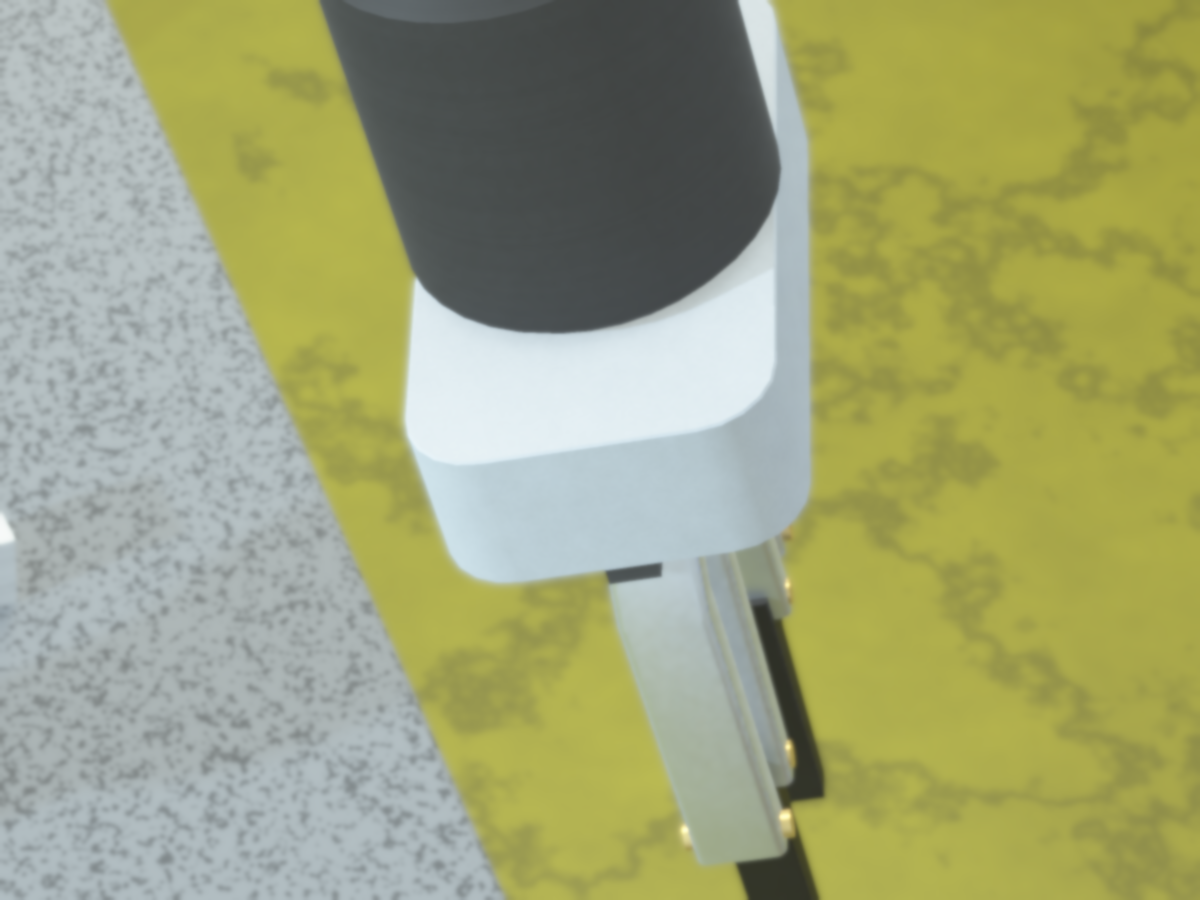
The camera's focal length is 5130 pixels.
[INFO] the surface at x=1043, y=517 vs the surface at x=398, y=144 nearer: The surface at x=398, y=144
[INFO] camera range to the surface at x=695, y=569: 0.8 m
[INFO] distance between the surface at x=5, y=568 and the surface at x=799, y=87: 1.4 m
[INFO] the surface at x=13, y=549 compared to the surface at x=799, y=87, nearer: The surface at x=13, y=549
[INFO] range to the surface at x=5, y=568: 1.3 m
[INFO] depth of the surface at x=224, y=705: 1.3 m
